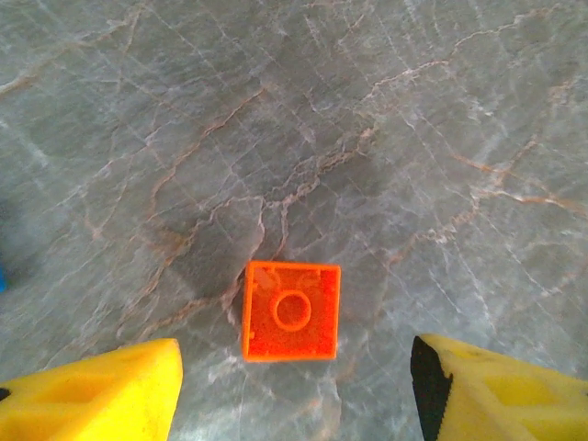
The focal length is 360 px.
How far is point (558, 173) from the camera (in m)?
0.170
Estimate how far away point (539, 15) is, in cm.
17.3
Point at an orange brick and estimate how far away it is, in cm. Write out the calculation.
Pixel: (290, 307)
Edges: (244, 310), (337, 315)
Span in pixels = sqrt((337 - 244)**2 + (315 - 310)**2) = 93 px
Actual span ~ 3.2 cm
Distance = focal length * actual span / span in pixels = 360 * 3.2 / 93 = 12.4 cm
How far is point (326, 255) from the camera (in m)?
0.139
